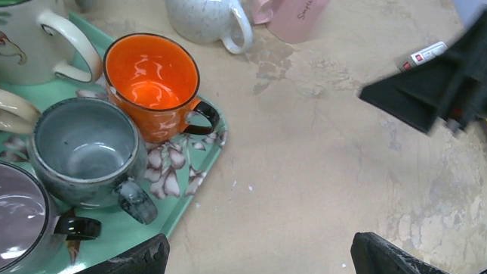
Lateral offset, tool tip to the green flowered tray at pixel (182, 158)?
0.115 metres left
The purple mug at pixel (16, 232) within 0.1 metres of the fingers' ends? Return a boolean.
false
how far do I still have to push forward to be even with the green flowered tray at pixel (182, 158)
0.205 metres
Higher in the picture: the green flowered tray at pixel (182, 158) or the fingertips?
the green flowered tray at pixel (182, 158)
